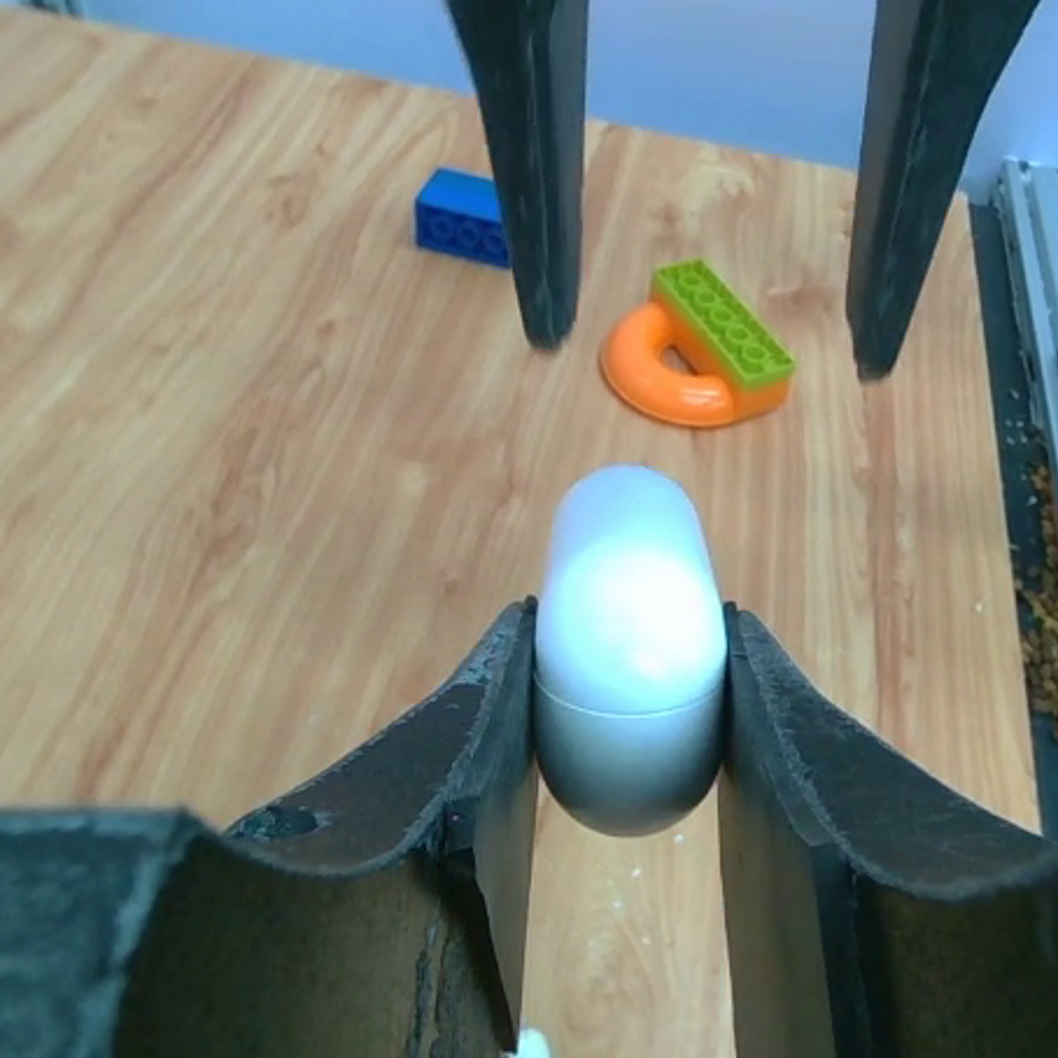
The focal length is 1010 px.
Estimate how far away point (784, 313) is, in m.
0.601
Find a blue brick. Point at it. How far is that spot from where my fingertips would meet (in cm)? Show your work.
Where the fingertips would meet: at (635, 626), depth ≈ 14.9 cm
Blue brick: at (457, 220), depth ≈ 57.6 cm
Forward = object depth - fingertip depth = 57.6 - 14.9 = 42.7 cm
Right of the fingertips ≈ -10.6 cm
Down from the fingertips ≈ -18.2 cm
Distance = sqrt(forward^2 + right^2 + down^2) = sqrt(42.7^2 + (-10.6)^2 + (-18.2)^2) = 47.6 cm
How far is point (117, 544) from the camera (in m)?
0.437
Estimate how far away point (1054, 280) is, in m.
0.661
